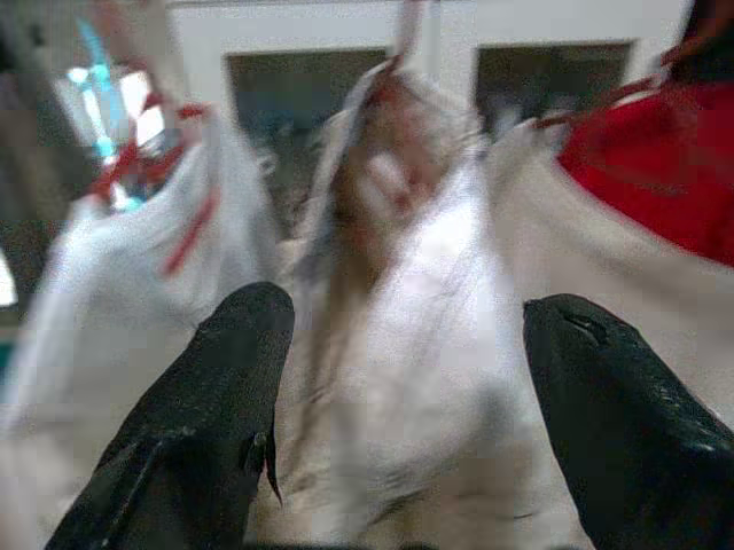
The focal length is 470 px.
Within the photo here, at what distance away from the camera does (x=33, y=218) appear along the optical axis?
3.165 ft

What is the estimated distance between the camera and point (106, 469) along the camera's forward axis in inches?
2.25

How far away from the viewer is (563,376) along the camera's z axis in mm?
85

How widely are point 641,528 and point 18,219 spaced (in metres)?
1.188

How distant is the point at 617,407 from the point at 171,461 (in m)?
0.063

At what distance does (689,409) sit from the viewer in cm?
6.3

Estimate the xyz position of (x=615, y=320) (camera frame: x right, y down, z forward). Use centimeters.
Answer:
(4.5, 0.7, 8.4)

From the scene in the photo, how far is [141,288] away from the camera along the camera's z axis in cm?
23.9

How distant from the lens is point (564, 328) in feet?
0.283

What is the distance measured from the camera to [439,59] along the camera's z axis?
2.333 feet

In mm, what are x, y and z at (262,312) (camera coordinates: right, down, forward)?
(-20, 6, 87)

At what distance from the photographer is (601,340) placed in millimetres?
78

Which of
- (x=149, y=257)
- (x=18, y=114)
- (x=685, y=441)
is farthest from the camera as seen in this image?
(x=18, y=114)

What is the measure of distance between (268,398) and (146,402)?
0.081 feet

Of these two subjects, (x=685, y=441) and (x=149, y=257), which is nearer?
(x=685, y=441)

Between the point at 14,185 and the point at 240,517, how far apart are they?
1118mm

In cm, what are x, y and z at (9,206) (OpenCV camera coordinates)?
(-73.1, -15.3, 94.1)

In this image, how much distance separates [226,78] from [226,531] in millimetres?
737

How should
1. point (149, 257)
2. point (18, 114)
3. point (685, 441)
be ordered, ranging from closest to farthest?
point (685, 441) < point (149, 257) < point (18, 114)

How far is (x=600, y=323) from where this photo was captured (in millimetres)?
82

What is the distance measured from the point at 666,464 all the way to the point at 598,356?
0.061 ft
